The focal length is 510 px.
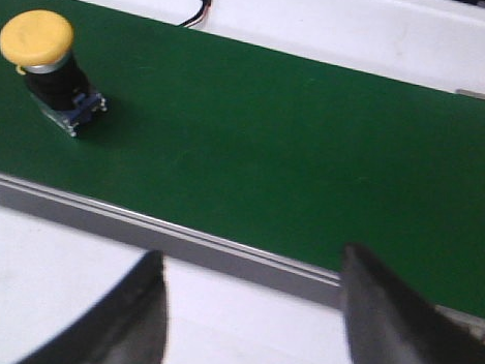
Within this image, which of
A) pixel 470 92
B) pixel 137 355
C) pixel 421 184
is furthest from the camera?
pixel 470 92

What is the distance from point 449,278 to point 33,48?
0.832ft

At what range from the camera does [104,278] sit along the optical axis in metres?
0.360

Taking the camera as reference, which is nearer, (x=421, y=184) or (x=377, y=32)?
(x=421, y=184)

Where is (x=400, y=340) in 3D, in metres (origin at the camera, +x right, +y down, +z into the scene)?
(0.026, 0.027, 0.088)

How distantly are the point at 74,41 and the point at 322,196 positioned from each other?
206mm

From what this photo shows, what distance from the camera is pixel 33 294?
35.4cm

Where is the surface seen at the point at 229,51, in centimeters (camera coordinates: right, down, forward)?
(-1.0, -9.4, 35.9)

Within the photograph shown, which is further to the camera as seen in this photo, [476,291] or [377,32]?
[377,32]

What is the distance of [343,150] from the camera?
32.6cm

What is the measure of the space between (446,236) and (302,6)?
0.265 m

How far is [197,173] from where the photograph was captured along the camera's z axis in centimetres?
31.7

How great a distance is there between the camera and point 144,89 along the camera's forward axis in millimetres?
344

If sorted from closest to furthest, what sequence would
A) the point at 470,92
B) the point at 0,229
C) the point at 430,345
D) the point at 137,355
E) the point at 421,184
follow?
the point at 430,345
the point at 137,355
the point at 421,184
the point at 470,92
the point at 0,229

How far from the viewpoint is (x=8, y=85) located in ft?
1.125

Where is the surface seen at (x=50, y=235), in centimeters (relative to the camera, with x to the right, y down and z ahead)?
(-13.7, 3.8, 37.1)

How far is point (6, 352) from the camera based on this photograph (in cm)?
33.8

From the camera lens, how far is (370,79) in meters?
0.350

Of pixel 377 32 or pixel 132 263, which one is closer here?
pixel 132 263

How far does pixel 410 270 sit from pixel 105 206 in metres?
0.182

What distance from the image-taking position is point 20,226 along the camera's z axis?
1.228 ft

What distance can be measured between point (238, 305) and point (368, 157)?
0.433 feet

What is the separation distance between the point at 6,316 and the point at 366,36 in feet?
1.189
